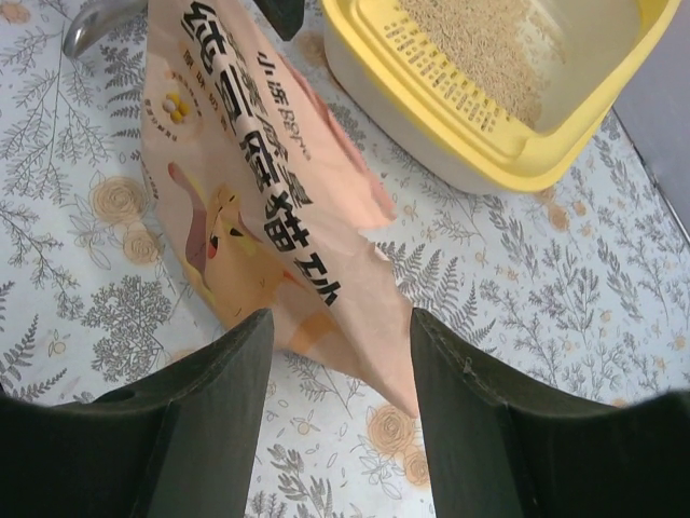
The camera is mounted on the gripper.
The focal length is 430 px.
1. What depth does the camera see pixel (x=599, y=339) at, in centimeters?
45.8
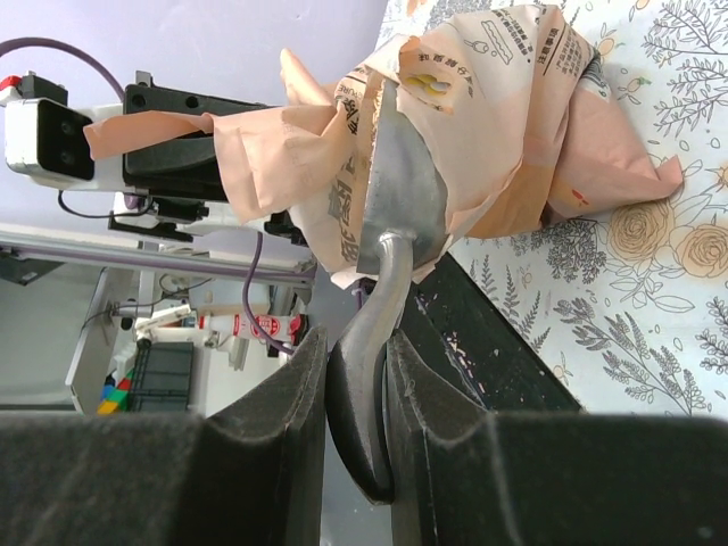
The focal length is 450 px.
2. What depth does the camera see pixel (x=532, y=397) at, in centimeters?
31.8
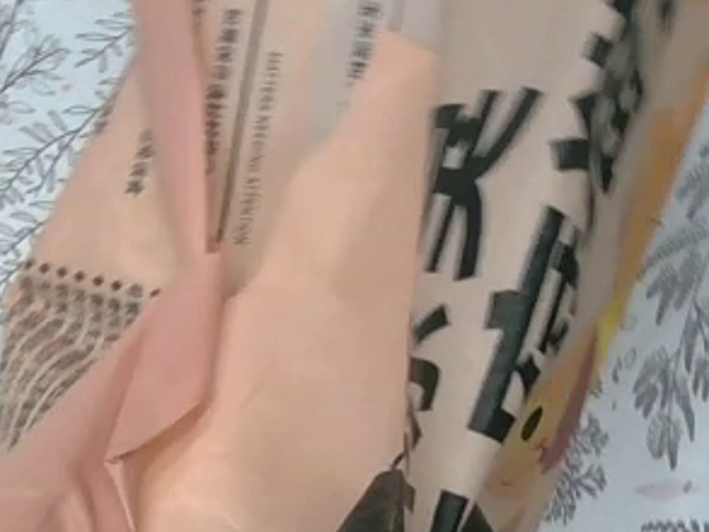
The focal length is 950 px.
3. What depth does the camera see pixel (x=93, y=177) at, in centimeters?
19.6
